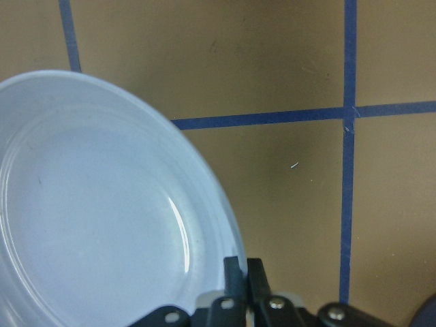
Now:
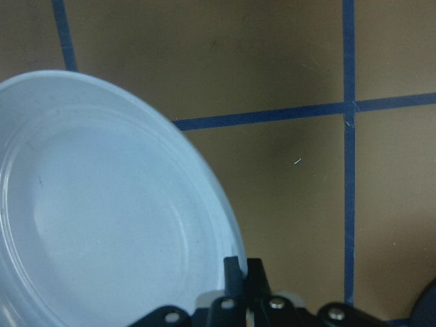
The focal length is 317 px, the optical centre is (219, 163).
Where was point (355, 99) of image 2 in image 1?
[356, 105]
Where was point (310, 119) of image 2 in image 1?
[309, 123]
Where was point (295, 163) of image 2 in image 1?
[292, 167]
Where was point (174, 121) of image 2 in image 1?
[174, 120]
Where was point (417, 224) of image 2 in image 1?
[417, 235]
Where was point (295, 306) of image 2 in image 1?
on the gripper
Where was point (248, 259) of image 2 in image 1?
on the gripper
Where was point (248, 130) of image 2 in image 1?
[245, 132]
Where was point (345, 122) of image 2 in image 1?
[344, 128]
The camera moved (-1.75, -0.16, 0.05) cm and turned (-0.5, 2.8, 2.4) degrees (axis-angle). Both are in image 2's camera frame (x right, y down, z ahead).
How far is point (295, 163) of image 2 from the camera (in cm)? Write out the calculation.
Same point in image 1: (292, 167)
Lens distortion: small
Without the rotation = (292, 167) rotated by (0.5, -2.8, -2.4) degrees = (276, 162)
Shift in x = 276 - 295 = -19 px
Pixels from centre = 276 - 219 = 57 px
Depth = (focal length * move right - pixels from centre * move ahead) / shift = (317 * (-1.75) - 57 * 0.05) / (-19) = (-554.75 - 2.85) / (-19) = -557.6 / (-19) = 29.3 cm
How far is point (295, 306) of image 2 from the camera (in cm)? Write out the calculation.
Same point in image 1: it moves with the camera, so can't triangulate
Depth by eye ~ 11.2 cm
